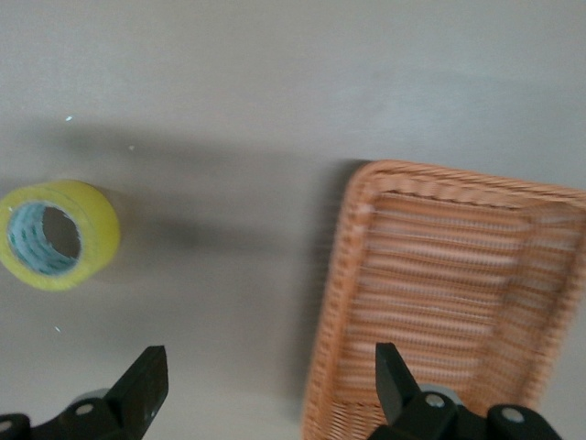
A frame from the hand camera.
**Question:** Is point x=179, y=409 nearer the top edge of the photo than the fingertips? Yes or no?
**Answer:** No.

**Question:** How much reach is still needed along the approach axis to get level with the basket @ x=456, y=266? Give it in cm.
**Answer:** 22.6 cm.

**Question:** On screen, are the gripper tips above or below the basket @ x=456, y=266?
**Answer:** Below.

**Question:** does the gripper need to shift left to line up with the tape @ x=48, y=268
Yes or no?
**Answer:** Yes.

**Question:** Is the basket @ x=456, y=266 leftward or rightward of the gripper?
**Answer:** Right.

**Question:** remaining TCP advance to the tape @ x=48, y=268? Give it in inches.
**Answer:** 8.5 in.

